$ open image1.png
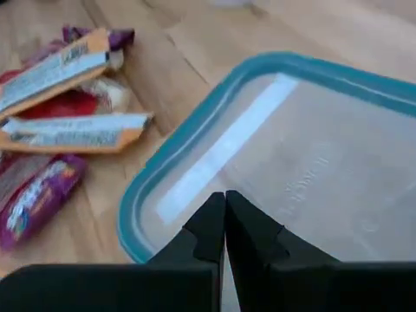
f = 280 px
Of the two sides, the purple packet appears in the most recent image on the left.
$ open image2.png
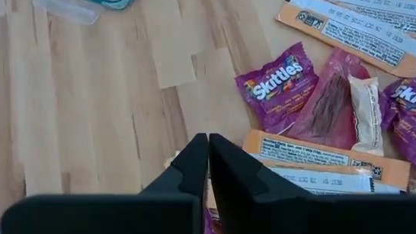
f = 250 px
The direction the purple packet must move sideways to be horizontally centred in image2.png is left.
